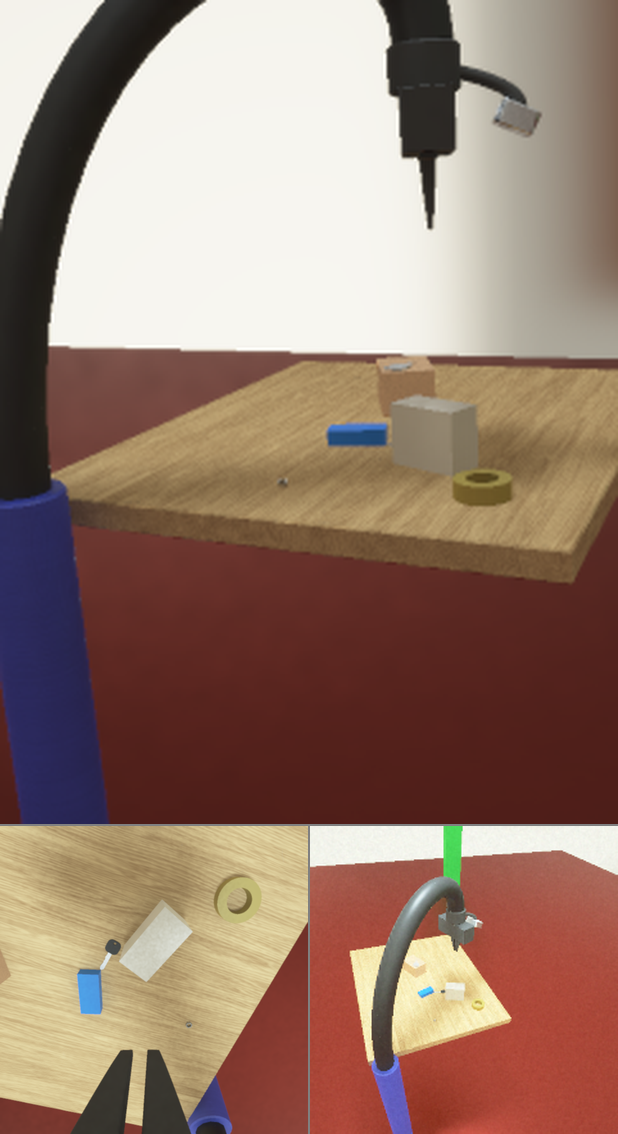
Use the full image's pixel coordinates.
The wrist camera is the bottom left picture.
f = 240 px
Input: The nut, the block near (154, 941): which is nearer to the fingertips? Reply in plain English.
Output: The block — that one's closer.
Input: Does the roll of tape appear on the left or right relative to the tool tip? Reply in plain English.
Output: Hmm, right.
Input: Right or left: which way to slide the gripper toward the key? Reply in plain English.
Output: Left, that's it.
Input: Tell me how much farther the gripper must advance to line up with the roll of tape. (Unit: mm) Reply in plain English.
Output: The roll of tape: 236 mm.
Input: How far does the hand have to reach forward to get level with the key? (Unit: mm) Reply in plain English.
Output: 241 mm along the approach axis.
